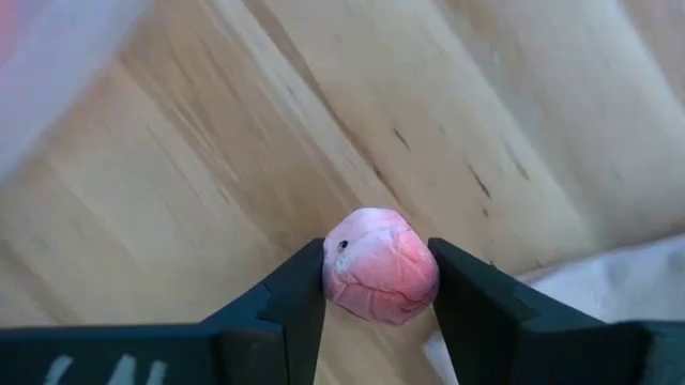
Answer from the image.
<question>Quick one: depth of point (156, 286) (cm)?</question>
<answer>12.2 cm</answer>
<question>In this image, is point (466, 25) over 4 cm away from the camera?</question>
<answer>yes</answer>
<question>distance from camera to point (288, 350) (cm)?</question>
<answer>6.1 cm</answer>
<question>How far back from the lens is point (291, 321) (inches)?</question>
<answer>2.5 in</answer>
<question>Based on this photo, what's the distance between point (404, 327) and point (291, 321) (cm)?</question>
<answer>7.4 cm</answer>
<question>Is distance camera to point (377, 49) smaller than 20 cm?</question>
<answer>yes</answer>
